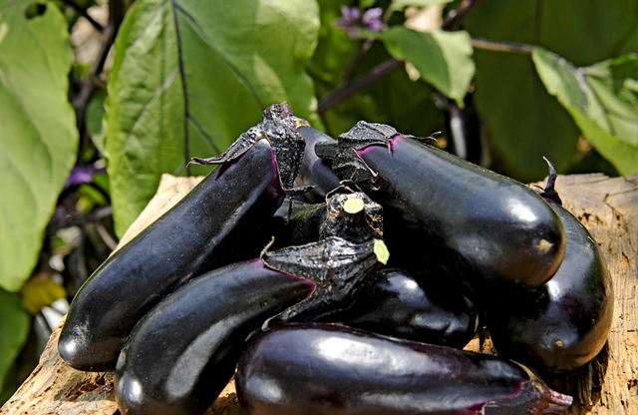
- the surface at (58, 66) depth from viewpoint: 0.557 meters.
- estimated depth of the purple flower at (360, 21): 0.650 meters.
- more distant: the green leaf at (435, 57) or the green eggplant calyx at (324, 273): The green leaf.
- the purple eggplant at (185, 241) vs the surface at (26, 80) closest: The purple eggplant at (185, 241).
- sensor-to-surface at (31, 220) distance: 0.544 meters.
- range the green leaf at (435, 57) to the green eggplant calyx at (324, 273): 0.267 meters.
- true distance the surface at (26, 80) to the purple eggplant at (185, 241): 0.229 meters.
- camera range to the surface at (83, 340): 0.392 meters.
